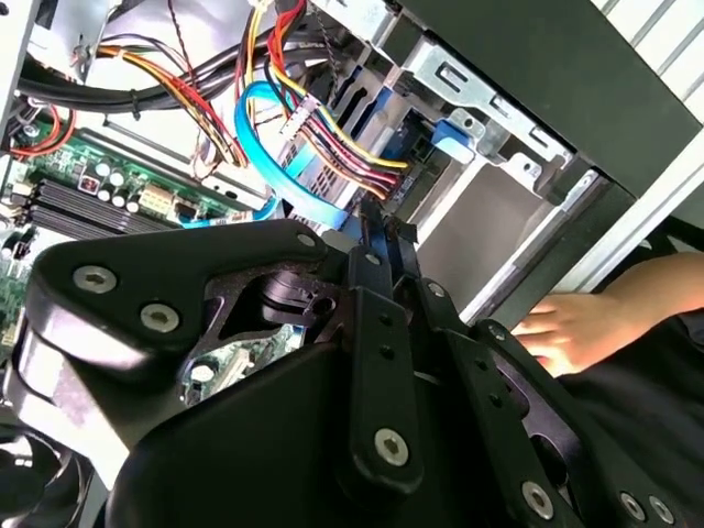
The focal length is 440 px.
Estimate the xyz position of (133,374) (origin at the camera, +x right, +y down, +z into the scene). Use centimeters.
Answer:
(-3.3, 1.7, 6.6)

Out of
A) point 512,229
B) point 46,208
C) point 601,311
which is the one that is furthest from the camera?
point 601,311

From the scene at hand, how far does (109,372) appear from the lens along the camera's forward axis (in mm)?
66

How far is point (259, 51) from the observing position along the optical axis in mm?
218

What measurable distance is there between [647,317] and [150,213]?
51.7 centimetres

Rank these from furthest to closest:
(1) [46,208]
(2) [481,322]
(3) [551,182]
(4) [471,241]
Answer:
(1) [46,208]
(4) [471,241]
(3) [551,182]
(2) [481,322]

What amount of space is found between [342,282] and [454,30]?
8.6 centimetres

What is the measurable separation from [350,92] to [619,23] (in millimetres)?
236

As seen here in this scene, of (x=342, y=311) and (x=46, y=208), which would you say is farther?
(x=46, y=208)

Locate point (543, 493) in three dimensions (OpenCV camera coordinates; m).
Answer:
(0.031, 0.037, 0.069)

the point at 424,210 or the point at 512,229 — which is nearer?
the point at 424,210

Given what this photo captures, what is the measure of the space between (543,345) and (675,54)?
27.6cm

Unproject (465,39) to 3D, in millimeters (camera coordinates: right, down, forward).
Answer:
(36, -70, 136)

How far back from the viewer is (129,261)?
7.6 centimetres

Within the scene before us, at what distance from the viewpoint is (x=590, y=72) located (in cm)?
15.0

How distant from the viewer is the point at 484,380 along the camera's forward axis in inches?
3.49

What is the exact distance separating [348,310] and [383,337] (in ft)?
0.038

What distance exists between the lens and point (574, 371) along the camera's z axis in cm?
46.3

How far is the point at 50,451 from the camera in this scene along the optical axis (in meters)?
0.335

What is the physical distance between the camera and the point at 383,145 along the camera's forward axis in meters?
0.178

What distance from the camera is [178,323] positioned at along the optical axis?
0.229 feet

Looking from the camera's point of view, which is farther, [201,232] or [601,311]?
[601,311]

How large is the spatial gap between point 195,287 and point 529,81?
13.1 centimetres
